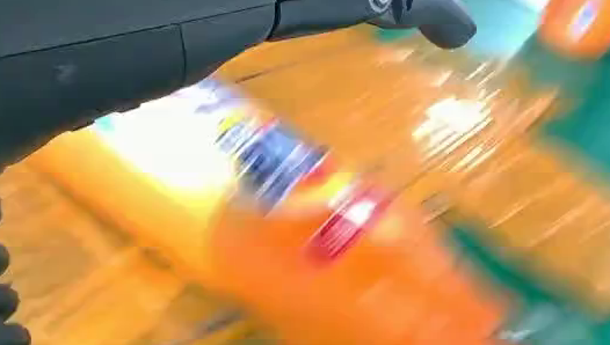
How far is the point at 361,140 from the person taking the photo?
0.37 m

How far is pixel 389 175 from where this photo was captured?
1.123ft

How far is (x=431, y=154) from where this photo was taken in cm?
37.1

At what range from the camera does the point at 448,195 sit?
13.36 inches

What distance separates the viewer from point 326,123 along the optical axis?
0.37 metres
